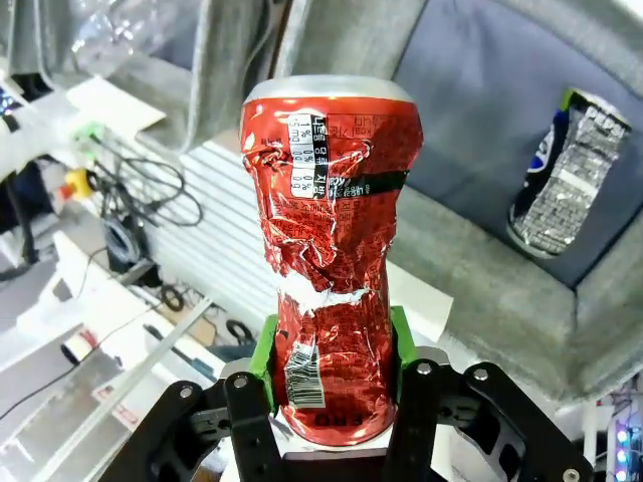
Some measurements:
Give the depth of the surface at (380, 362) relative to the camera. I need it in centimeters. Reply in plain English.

Roughly 11.3 centimetres.

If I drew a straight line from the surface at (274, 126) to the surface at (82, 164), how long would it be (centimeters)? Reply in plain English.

I get 76.1 centimetres.

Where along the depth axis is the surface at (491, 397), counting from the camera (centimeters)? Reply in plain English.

Close to 9.0 centimetres.

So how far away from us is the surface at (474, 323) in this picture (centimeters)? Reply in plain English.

23.2 centimetres from the camera.

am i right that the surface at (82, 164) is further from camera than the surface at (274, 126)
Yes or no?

Yes

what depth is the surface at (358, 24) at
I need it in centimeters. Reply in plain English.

Close to 19.9 centimetres.

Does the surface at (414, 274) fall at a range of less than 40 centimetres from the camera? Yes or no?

Yes

